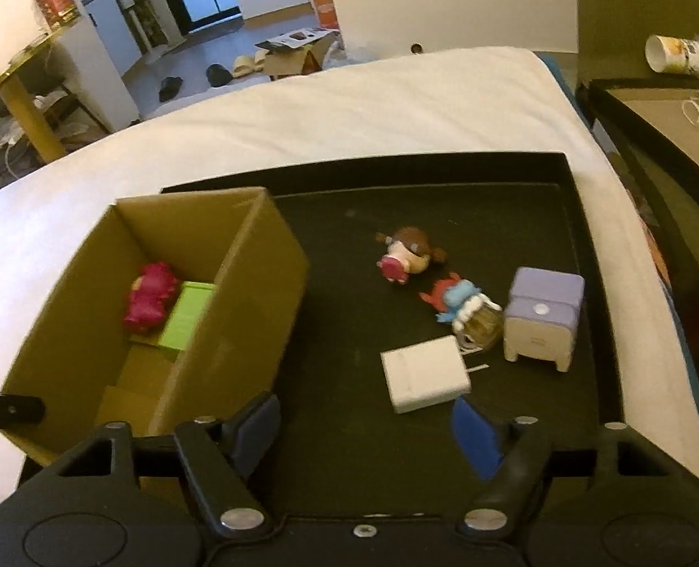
[request] Quick sanity check: the spot at (598, 282) more than 40 centimetres out from the camera? (yes/no)
[reply] No.
[request] Could you estimate how far the spot at (66, 276) is from the camera? Answer in cm.
[reply] ~25.3 centimetres.
[request] what is distance of the spot at (287, 306) to the camera
Answer in cm.
[reply] ~25.9 centimetres.
[request] Estimate the camera's range to the spot at (148, 295). Answer in cm.
[reply] ~30.2 centimetres.
[request] Depth to the spot at (69, 149), please. Answer in cm.
[reply] ~138.1 centimetres.
[request] need distance the spot at (148, 295) to the spot at (598, 282)
Answer in cm.
[reply] ~32.5 centimetres.
[request] Which one is more distant from the lens: the spot at (92, 192) or the spot at (416, 500)?
[reply] The spot at (92, 192).
